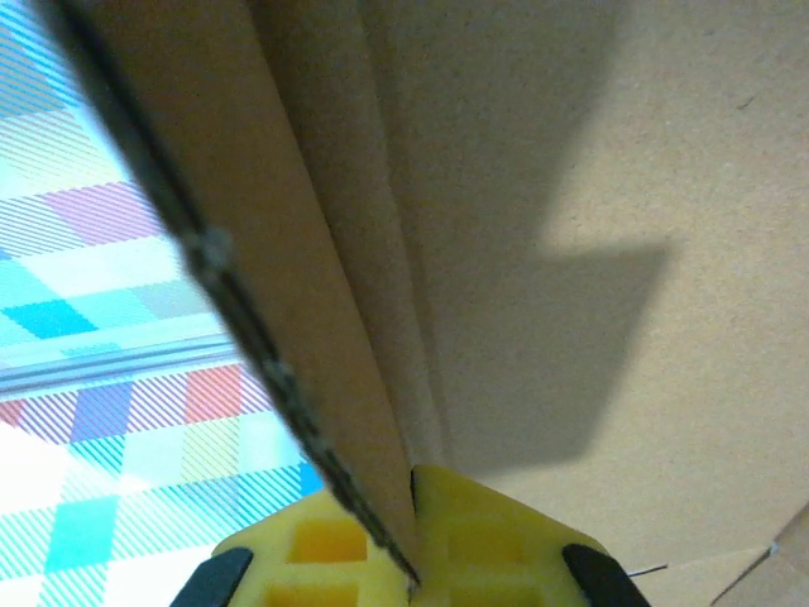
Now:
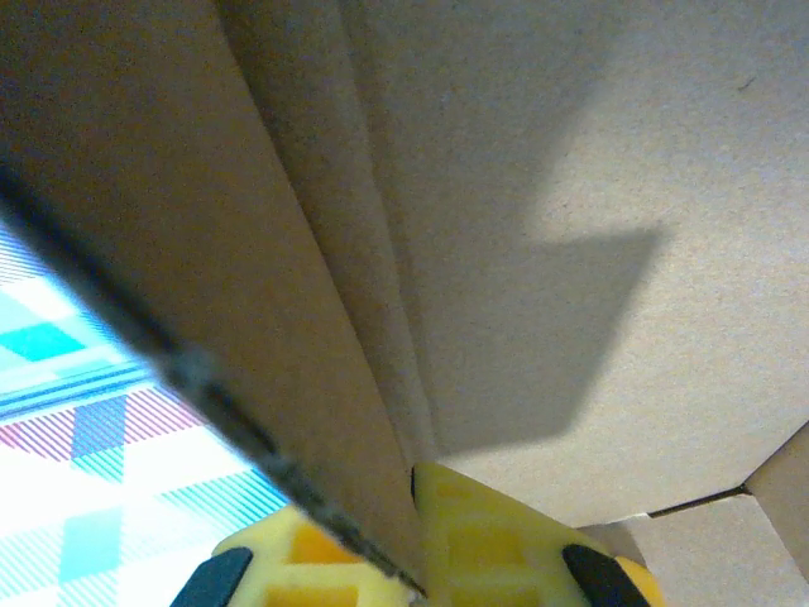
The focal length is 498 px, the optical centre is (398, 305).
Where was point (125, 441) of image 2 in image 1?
[127, 430]
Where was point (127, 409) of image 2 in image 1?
[132, 396]
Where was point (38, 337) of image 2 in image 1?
[49, 313]
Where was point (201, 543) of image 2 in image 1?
[197, 544]
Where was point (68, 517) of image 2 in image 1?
[61, 504]
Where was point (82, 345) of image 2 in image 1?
[94, 326]
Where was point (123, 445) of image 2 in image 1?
[124, 434]
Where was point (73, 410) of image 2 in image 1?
[77, 392]
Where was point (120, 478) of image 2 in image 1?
[119, 468]
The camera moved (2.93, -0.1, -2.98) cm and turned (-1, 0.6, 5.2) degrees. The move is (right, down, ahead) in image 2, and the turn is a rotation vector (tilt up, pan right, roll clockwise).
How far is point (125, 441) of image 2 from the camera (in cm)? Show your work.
In image 1: (127, 430)
Lens distortion: small
With the camera's turn undone = (127, 430) rotated by (1, -0.6, -5.2) degrees = (134, 446)
Parallax in x = 134 − 125 = 9 px, too small to triangulate
Depth ≈ 77.5 cm
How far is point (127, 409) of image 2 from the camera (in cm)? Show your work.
In image 1: (132, 396)
Lens distortion: small
With the camera's turn undone = (132, 396) rotated by (1, -0.6, -5.2) degrees = (135, 412)
Parallax in x = 135 − 127 = 8 px, too small to triangulate
Depth ≈ 80.3 cm
